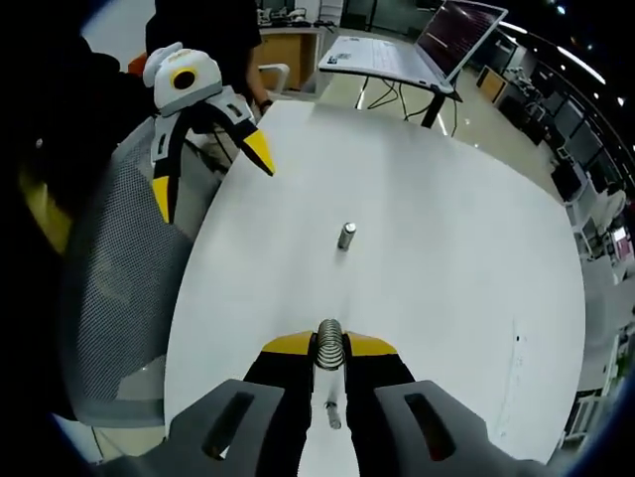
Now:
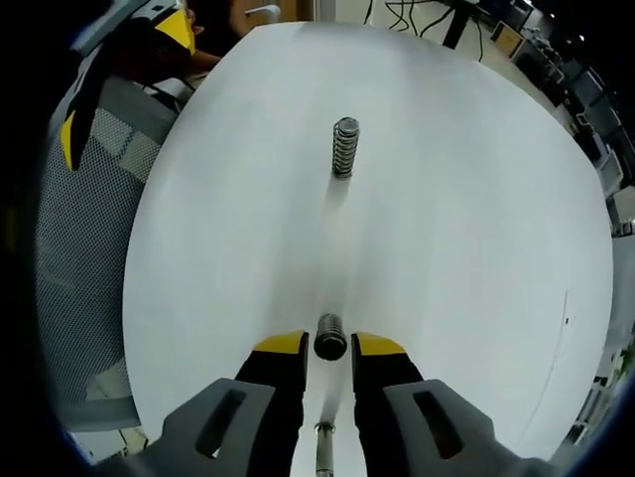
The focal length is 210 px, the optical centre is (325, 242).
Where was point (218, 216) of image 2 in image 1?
[265, 268]
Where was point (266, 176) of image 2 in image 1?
[296, 245]
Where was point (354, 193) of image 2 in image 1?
[351, 257]
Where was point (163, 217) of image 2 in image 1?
[218, 262]
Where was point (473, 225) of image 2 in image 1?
[424, 276]
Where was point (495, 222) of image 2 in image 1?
[441, 273]
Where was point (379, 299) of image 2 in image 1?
[363, 320]
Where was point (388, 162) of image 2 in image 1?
[370, 239]
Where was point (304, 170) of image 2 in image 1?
[320, 244]
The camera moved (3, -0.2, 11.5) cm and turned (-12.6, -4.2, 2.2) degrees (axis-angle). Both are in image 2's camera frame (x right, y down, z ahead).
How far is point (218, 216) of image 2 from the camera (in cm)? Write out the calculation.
Same point in image 1: (265, 268)
Lens distortion: too large to triangulate
Estimated depth ≈ 15.8 cm
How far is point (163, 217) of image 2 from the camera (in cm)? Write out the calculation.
Same point in image 1: (218, 262)
Lens distortion: too large to triangulate
Estimated depth ≈ 16.0 cm
